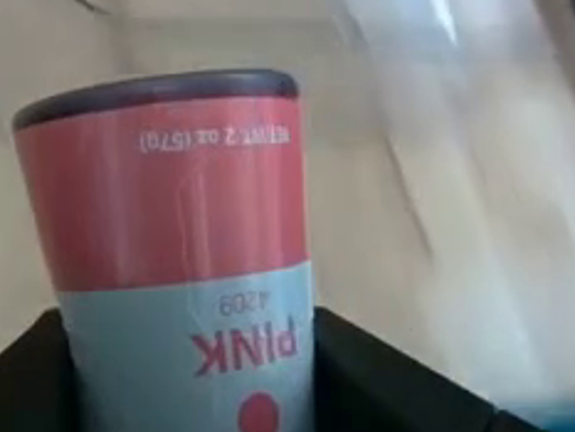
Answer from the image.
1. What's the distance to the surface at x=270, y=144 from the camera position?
about 8.7 centimeters
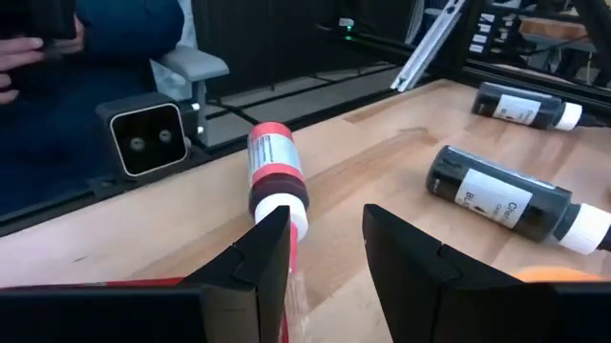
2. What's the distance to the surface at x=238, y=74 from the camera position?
about 227.6 centimeters
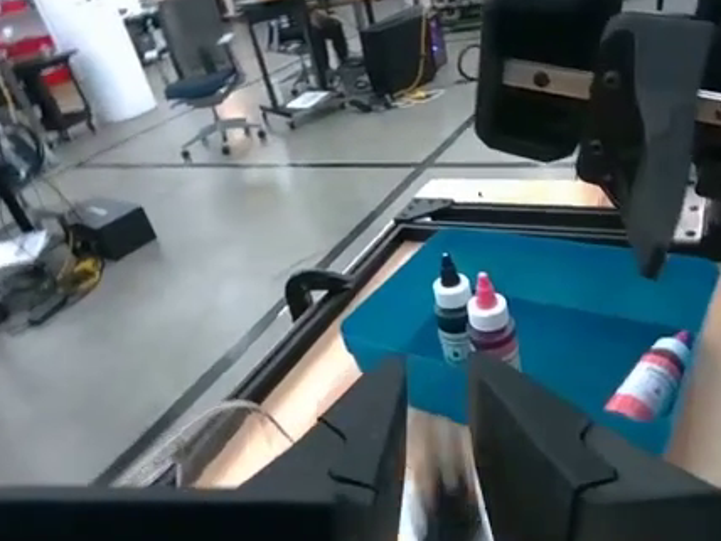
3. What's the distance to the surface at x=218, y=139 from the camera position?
about 457.3 centimeters
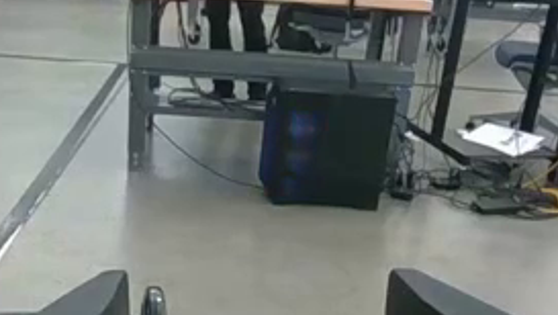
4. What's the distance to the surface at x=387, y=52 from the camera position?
about 294.9 centimeters
